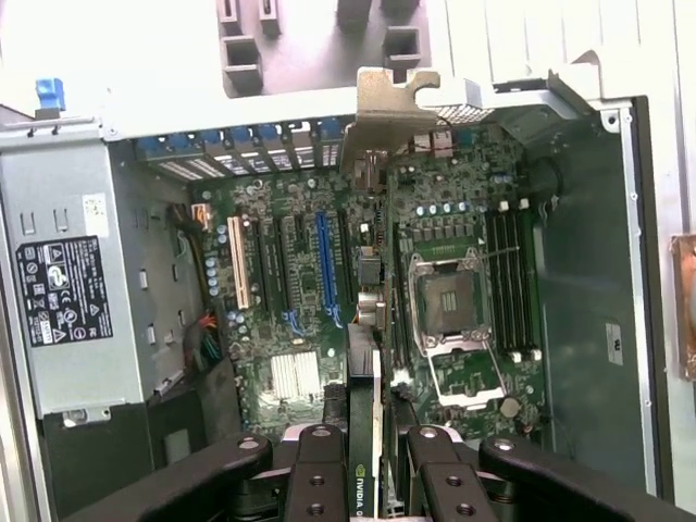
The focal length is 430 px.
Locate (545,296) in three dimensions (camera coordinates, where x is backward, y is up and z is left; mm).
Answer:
(-414, -30, -193)

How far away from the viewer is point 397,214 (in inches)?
16.32

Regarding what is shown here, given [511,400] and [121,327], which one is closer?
[121,327]

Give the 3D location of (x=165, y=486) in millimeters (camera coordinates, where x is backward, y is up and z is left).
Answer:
(-84, -44, 36)

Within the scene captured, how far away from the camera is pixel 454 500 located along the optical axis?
7.9 centimetres

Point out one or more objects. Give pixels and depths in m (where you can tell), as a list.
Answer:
- gpu (363, 468)
- motherboard (326, 325): 0.416 m

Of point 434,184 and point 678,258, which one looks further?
point 678,258

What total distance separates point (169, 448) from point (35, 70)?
375 mm

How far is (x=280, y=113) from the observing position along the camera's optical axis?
0.26 m

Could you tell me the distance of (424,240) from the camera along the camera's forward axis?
0.42m

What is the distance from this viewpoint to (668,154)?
0.45 m

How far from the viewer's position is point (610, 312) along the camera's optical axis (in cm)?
31.1

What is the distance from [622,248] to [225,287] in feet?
1.07

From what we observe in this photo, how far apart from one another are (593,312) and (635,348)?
5.7 centimetres

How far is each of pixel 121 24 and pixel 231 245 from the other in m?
0.24

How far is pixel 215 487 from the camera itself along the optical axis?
0.09 meters

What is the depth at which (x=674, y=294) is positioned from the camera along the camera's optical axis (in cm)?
46.0

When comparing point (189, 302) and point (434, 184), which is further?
point (434, 184)
